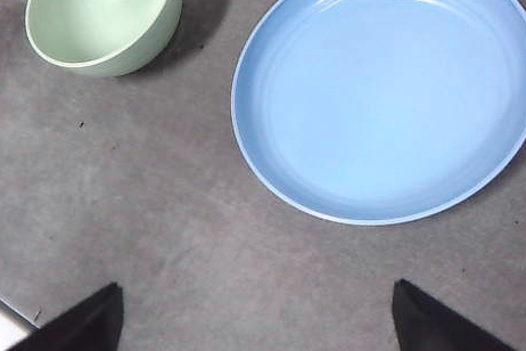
how far should the hand go to the side and up or down to be in front of the green bowl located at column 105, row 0
(in meters)
left 0.136, then up 0.051

I'm the arm. In my wrist camera, how far is the blue plate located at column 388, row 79 above or below where I'm pointing, in meters?
up 0.005

Determine the left-right offset of the blue plate from the fingertips. (in meters)
right 0.092

Forward gap along the approach axis between gripper tips and the green bowl, in meters? Leave out the unit.
0.383

